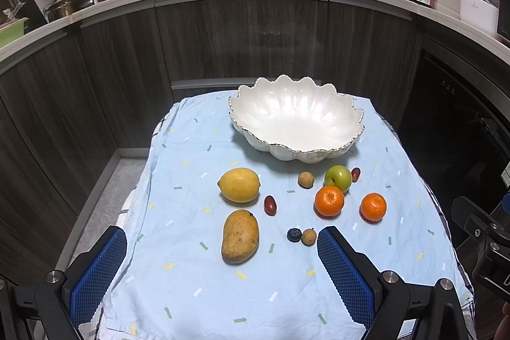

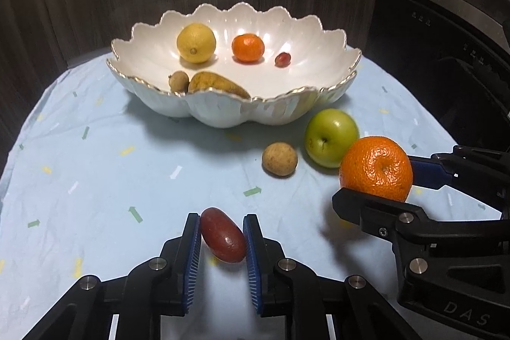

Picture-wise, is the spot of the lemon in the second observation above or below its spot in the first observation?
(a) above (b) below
(a) above
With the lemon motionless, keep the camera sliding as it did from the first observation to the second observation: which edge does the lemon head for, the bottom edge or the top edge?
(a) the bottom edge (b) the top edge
(b) the top edge
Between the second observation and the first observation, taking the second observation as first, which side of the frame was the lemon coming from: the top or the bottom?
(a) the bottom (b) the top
(b) the top
